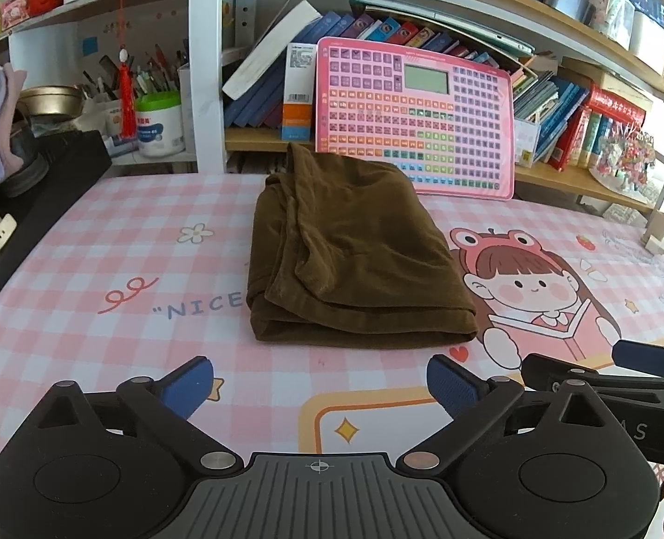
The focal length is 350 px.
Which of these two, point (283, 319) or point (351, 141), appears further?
point (351, 141)

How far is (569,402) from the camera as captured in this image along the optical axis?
73mm

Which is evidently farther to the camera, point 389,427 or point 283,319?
point 283,319

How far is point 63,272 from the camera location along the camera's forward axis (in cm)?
27.8

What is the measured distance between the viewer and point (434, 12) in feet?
1.227

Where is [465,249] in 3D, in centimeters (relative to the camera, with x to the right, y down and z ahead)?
(15.0, -2.2, 37.0)

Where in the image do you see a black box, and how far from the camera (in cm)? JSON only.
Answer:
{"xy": [27, 215], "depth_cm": 28.8}

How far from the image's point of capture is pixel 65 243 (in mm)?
315

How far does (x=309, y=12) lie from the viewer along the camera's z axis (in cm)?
35.3

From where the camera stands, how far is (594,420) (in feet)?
0.209

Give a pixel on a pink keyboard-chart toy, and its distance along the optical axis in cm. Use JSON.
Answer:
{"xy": [417, 118], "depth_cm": 43.7}

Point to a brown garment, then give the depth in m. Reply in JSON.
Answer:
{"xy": [348, 253], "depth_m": 0.273}

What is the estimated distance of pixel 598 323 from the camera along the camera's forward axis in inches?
11.63

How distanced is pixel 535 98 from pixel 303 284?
0.549m

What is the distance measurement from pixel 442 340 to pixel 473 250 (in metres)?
0.151

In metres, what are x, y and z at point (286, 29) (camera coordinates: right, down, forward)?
(-0.054, -0.301, 0.359)

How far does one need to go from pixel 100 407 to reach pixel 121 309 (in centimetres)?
21.5

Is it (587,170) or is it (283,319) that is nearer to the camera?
(283,319)

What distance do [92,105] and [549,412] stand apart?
71.6cm

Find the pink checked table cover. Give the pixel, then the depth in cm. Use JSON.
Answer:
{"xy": [111, 243], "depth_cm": 32.0}

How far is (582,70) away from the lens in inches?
18.97
